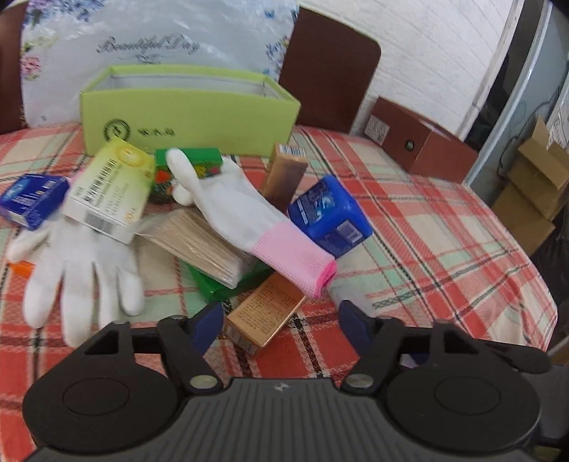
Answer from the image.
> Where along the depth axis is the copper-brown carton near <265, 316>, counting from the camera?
16.5 centimeters
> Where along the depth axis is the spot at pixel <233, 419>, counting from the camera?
4.7 centimeters
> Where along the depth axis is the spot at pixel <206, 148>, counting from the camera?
22.3 centimeters
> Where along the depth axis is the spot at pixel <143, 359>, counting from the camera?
13.8 centimeters
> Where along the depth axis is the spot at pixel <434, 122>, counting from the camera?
64.1 centimeters
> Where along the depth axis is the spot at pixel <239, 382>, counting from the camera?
6.0 centimeters
